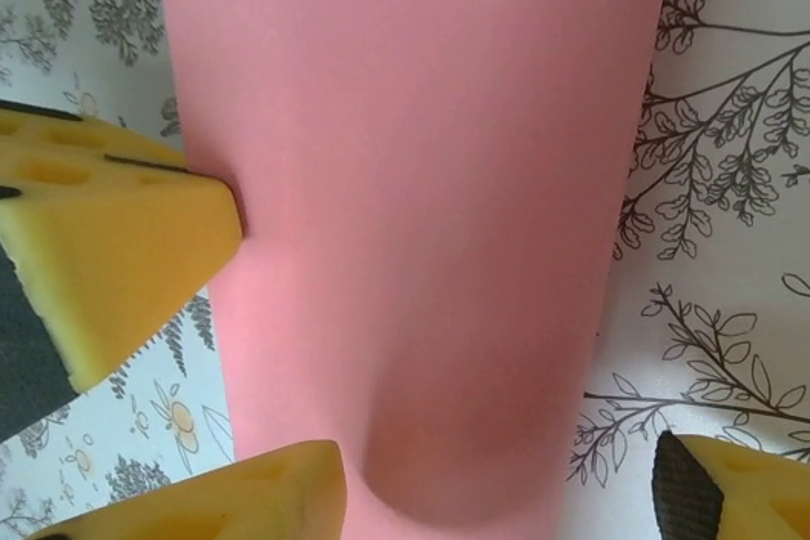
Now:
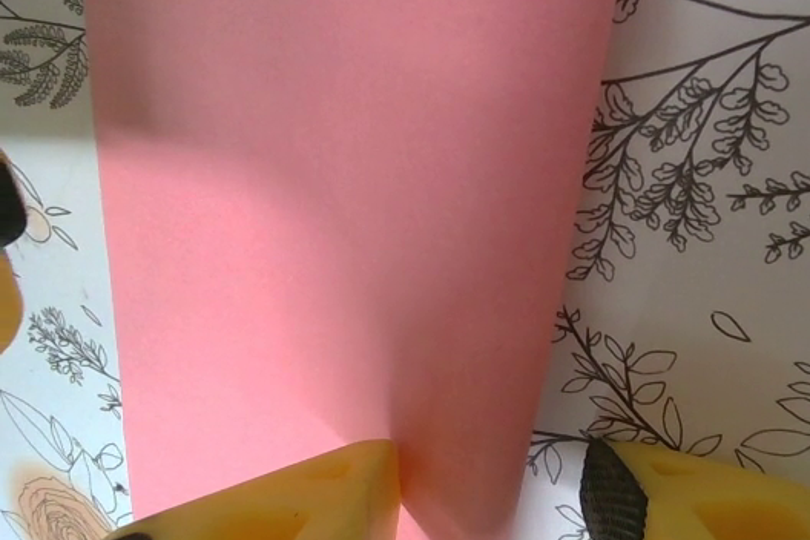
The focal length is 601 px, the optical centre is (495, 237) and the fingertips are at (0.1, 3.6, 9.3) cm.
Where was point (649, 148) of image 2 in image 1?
[714, 145]
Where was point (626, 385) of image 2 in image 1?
[717, 348]
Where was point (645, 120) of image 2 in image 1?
[708, 124]
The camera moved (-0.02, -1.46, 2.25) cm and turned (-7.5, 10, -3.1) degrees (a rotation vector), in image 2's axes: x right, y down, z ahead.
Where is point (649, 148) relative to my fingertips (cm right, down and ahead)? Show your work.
Same point in image 1: (714, 145)
Lens distortion: small
Without the rotation = (714, 145) rotated by (7.5, -10, 3.1) degrees = (612, 78)
Parallax in y = 78 - 148 = -70 px
Pixels from centre = 78 - 237 = -159 px
Depth = (focal length * move down - pixels from centre * move ahead) / parallax = (601 * (-1.46) - (-159) * 2.25) / (-70) = (-877.46 - (-357.75)) / (-70) = -519.71 / (-70) = 7.4 cm
Right of the camera = (x - centre x) * depth / focal length = (649 - 495) * 7.4 / 601 = 1.9 cm
Down from the camera = (y - centre y) * depth / focal length = (148 - 237) * 7.4 / 601 = -1.1 cm
Offset = (right, down, depth) - fingertips = (1.9, -1.1, 7.4) - (0.1, 3.6, 9.3) = (1.8, -4.7, -1.9) cm
Between the fingers? no
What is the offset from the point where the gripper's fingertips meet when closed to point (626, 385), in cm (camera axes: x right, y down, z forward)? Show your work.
Same point in image 1: (717, 348)
Lens distortion: small
Without the rotation = (717, 348) rotated by (7.5, -10, 3.1) degrees = (598, 273)
Parallax in y = 273 - 385 = -112 px
Pixels from centre = 273 - 237 = 36 px
Depth = (focal length * move down - pixels from centre * move ahead) / parallax = (601 * (-1.46) - 36 * 2.25) / (-112) = (-877.46 - 81) / (-112) = -958.46 / (-112) = 8.6 cm
Right of the camera = (x - centre x) * depth / focal length = (626 - 495) * 8.6 / 601 = 1.9 cm
Down from the camera = (y - centre y) * depth / focal length = (385 - 237) * 8.6 / 601 = 2.1 cm
Offset = (right, down, depth) - fingertips = (1.9, 2.1, 8.6) - (0.1, 3.6, 9.3) = (1.8, -1.5, -0.7) cm
Between the fingers? maybe
